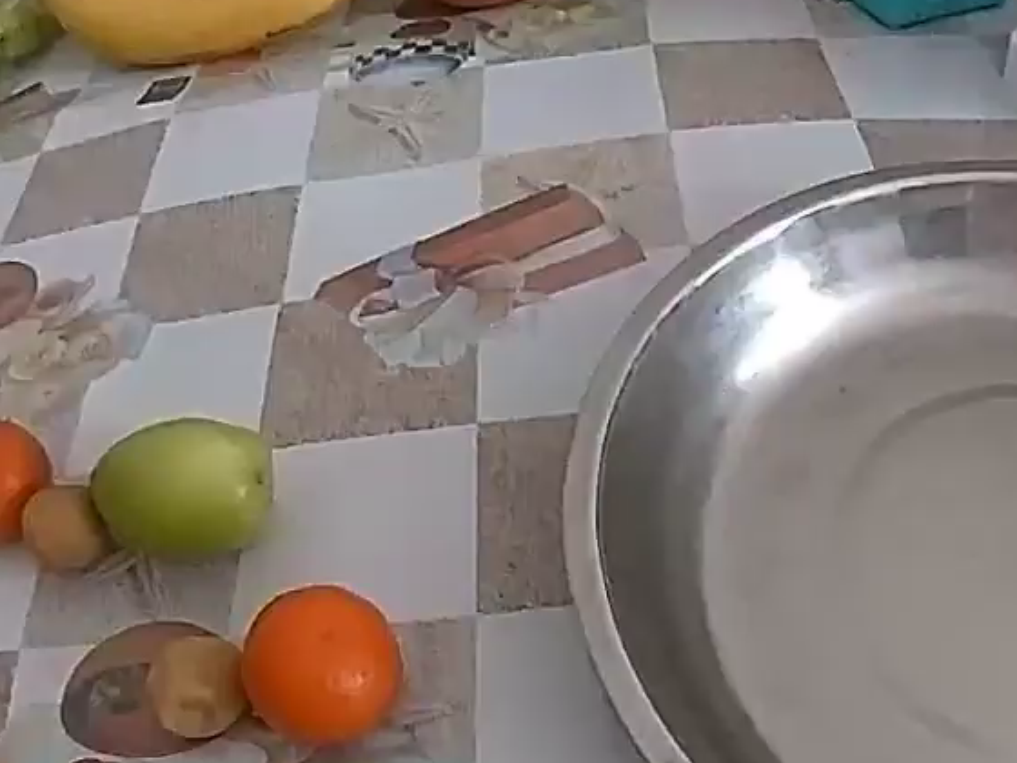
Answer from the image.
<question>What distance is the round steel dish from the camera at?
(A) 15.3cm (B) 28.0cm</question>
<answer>(B) 28.0cm</answer>
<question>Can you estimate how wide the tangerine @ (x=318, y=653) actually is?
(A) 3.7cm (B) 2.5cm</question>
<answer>(A) 3.7cm</answer>
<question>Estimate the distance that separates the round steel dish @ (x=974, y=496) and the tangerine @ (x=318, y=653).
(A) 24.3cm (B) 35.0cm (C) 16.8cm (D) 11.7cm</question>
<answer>(C) 16.8cm</answer>
